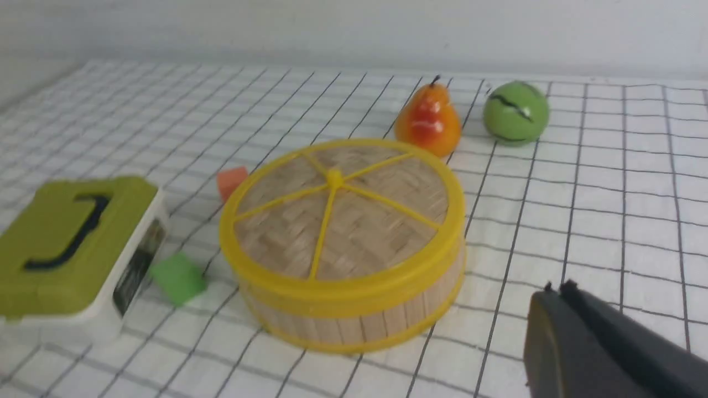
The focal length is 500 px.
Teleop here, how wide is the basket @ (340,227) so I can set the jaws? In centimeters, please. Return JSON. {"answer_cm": 20.3}
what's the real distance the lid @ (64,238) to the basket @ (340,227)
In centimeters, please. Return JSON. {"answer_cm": 25.0}
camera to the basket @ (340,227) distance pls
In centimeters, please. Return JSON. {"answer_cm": 42.8}
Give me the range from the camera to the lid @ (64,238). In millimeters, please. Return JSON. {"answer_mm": 453}
